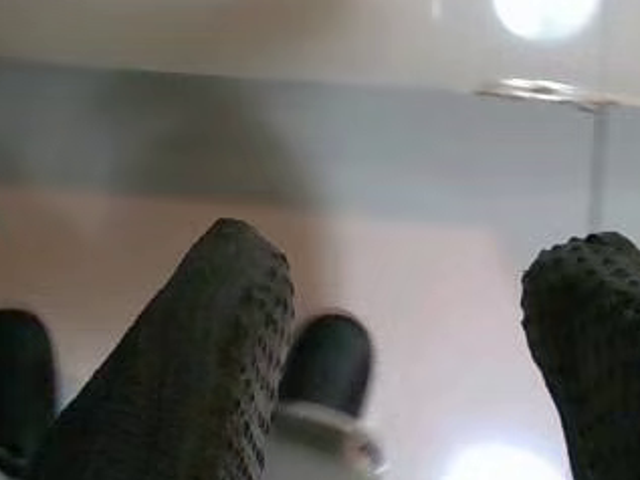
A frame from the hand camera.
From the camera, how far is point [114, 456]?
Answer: ~62 mm
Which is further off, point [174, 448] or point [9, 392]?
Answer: point [9, 392]
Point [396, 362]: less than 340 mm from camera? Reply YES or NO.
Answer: NO
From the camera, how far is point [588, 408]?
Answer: ~85 mm
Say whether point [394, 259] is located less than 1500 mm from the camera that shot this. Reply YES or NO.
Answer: YES
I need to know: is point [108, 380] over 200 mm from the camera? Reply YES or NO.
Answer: NO
